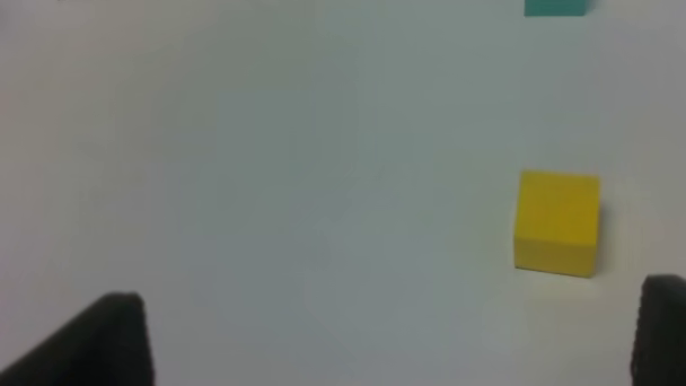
### Is a yellow block visible? Yes or no?
Yes

